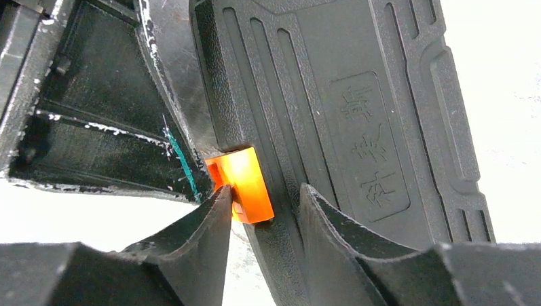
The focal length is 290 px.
The point at 146,112 has a depth from the camera of 11.2 cm.
The point at 407,22 has a depth from the camera of 17.4 cm.
The point at 7,22 has a depth from the camera of 7.5 cm.
The point at 26,51 has a depth from the camera of 7.7 cm.
The point at 136,122 has a depth from the camera of 11.1 cm.
The point at 73,140 has a depth from the camera of 9.8 cm.
The distance from the camera to the point at 309,80 is 16.6 cm.
